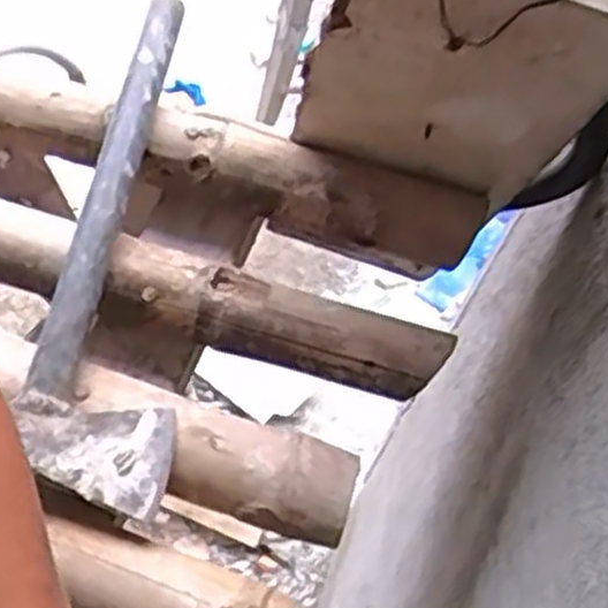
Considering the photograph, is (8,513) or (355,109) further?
(355,109)

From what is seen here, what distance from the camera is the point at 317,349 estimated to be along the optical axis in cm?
47.3

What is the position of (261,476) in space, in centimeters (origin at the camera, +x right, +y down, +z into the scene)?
(-2.0, 8.1, 44.0)

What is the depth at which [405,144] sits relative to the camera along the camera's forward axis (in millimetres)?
493

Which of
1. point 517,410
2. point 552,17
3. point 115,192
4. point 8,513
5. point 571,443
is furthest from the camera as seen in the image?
point 517,410

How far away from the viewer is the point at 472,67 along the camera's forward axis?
0.412 metres

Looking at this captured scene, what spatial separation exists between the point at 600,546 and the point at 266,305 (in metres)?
0.206

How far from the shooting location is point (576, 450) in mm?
409

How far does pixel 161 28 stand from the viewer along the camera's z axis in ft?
1.672

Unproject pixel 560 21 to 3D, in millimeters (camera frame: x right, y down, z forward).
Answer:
(104, -115, 370)

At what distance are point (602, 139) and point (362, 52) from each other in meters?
0.146

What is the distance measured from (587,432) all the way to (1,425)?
0.242 metres

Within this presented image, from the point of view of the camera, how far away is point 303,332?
0.473m

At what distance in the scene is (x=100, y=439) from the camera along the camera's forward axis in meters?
0.429

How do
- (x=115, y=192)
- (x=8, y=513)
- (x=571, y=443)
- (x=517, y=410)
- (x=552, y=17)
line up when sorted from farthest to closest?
(x=517, y=410), (x=115, y=192), (x=571, y=443), (x=552, y=17), (x=8, y=513)

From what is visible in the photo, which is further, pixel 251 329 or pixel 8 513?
pixel 251 329

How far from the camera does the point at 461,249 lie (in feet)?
1.660

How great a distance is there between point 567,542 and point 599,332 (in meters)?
0.098

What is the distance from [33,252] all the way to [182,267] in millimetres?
78

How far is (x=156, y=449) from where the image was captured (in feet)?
1.426

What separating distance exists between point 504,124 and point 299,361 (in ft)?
0.520

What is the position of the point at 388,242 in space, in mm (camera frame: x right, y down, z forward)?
(47, -34, 507)
